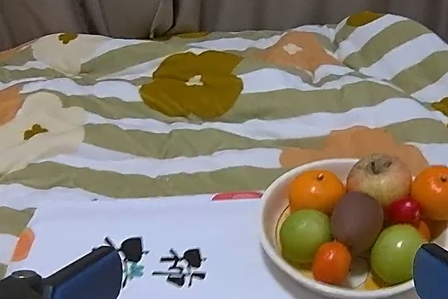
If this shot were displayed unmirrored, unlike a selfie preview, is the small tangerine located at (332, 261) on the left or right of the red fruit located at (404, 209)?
left
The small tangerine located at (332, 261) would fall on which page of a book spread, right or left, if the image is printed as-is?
right
